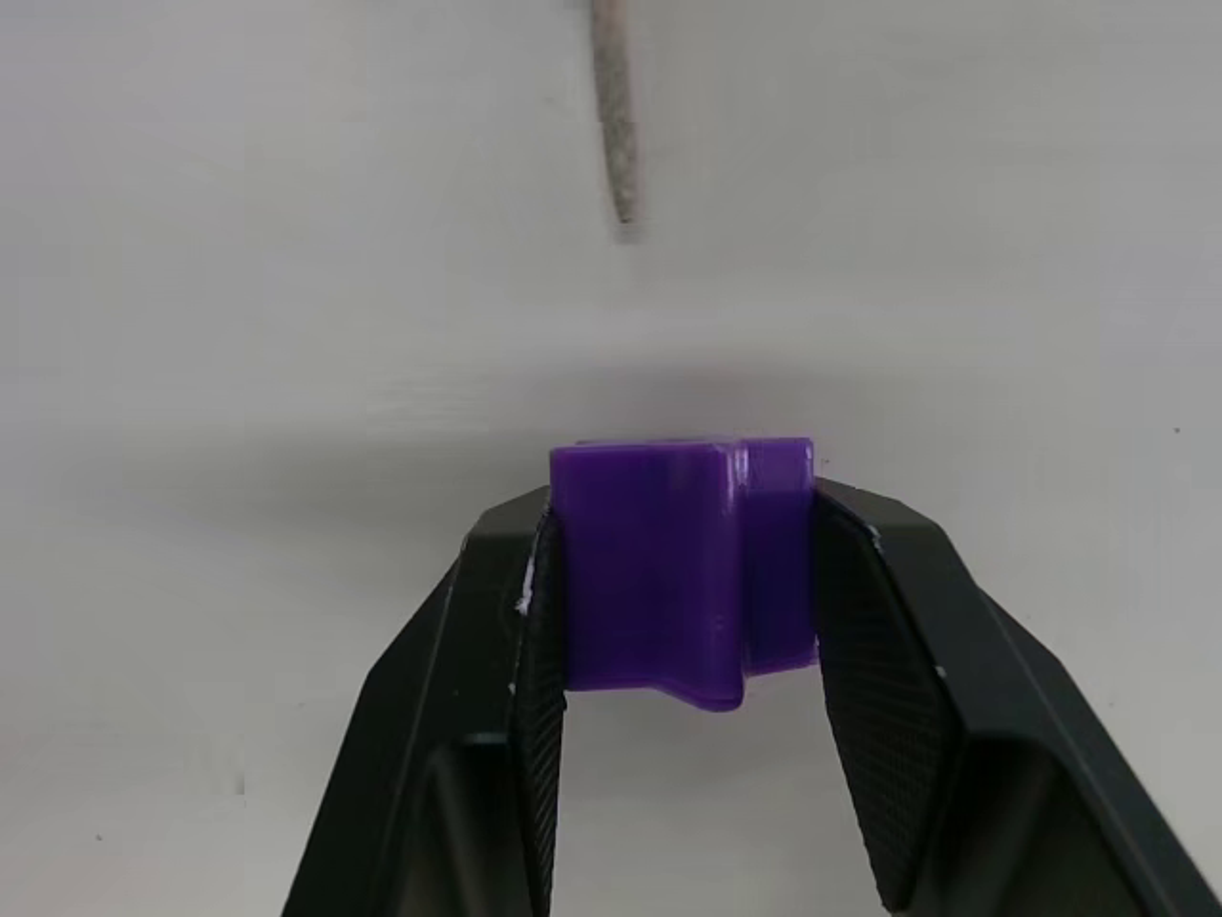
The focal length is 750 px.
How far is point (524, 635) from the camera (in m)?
0.065
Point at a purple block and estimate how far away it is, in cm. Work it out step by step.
Pixel: (684, 535)
Edge pixels: (682, 442), (682, 698)
Apparent size = 698 - 442 = 256 px
Real size ≈ 2.9 cm
Distance = focal length × real size / apparent size = 750 × 2.9 / 256 = 8.5 cm
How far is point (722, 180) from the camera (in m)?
0.109
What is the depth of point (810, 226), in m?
0.110
